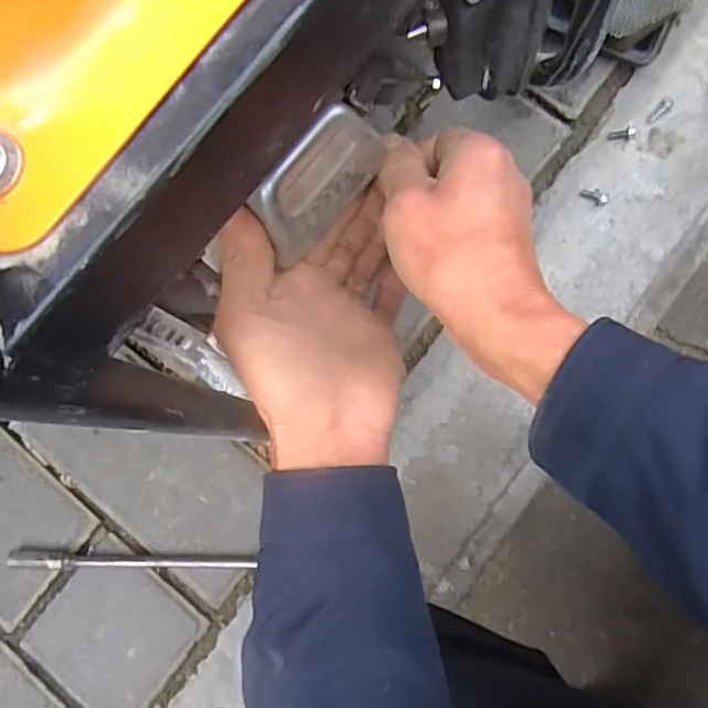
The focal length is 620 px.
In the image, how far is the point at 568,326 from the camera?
25.4 cm

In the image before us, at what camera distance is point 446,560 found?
489mm

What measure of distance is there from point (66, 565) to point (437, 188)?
42.9 centimetres

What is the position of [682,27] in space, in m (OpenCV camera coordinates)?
(0.283, -0.281, 0.539)

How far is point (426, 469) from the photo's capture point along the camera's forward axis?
0.50m

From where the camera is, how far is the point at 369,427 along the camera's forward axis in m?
0.30

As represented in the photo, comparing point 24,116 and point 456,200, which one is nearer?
point 24,116

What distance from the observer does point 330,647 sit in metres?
0.27

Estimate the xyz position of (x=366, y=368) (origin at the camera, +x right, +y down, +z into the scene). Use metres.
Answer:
(0.006, 0.007, 0.311)

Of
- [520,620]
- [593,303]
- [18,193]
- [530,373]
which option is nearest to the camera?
[18,193]

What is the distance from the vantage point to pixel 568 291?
1.685 feet

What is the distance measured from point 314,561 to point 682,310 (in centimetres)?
55.4

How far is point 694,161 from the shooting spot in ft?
1.70

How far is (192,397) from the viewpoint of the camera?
259 millimetres

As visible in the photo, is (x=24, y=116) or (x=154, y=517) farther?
(x=154, y=517)

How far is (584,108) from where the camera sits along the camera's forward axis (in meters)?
0.54

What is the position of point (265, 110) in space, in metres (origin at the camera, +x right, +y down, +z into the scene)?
(-0.023, -0.063, 0.161)

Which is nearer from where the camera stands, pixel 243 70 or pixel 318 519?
pixel 243 70

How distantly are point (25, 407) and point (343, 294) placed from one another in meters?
0.21

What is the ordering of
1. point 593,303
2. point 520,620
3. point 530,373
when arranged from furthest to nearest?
point 520,620 > point 593,303 > point 530,373

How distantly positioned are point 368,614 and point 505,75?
0.977ft

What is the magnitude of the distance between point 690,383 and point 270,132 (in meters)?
0.18

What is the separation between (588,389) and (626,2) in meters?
0.40
